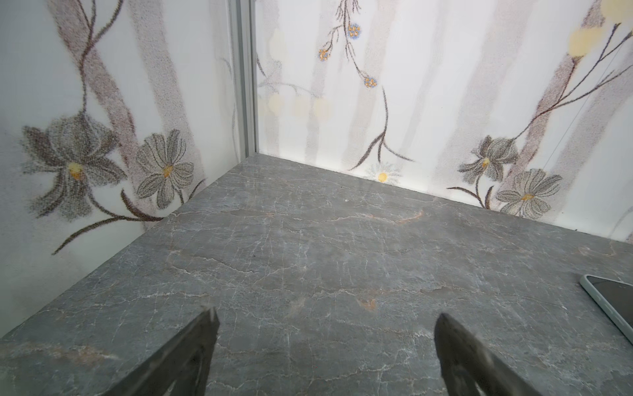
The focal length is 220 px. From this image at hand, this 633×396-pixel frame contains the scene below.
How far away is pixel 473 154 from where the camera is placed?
439mm

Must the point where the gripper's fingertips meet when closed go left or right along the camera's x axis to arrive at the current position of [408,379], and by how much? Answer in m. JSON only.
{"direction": "right", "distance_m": 0.072}

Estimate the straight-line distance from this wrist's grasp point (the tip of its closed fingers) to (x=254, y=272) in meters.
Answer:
0.177

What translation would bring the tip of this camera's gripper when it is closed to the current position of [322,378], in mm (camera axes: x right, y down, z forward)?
(-1, 88, 85)

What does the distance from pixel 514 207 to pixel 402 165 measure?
24.3cm

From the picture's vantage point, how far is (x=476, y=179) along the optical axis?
1.500 feet

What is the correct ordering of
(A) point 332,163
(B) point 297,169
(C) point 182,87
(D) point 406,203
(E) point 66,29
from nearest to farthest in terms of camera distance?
(E) point 66,29 < (C) point 182,87 < (D) point 406,203 < (B) point 297,169 < (A) point 332,163

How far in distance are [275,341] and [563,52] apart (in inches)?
21.91

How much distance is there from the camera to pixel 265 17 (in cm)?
40.5

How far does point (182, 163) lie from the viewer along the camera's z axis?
0.362 m

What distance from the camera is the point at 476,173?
1.484 ft

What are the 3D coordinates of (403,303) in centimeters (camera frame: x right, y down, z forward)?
(8.7, 11.1, 24.2)

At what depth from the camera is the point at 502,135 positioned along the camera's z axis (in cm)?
41.5

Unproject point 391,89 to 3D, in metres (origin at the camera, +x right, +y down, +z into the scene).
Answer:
(0.130, -0.189, 0.422)

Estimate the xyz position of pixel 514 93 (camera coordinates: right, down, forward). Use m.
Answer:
(0.331, -0.166, 0.384)

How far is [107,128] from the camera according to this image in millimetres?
250

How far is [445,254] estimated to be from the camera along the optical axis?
0.312m

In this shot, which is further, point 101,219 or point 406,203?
point 406,203

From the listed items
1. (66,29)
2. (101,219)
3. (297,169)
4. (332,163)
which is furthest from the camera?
(332,163)

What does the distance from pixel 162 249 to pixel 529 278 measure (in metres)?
0.471

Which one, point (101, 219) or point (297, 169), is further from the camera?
point (297, 169)

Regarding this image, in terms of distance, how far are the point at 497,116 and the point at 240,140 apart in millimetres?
512

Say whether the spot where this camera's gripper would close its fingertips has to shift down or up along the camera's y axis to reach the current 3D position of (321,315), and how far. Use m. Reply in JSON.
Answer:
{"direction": "down", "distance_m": 0.061}

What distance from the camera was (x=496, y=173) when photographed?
44.4cm

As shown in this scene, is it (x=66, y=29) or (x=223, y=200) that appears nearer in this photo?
(x=66, y=29)

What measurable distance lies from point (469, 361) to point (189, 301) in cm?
23.3

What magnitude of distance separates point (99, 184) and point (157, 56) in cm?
16.4
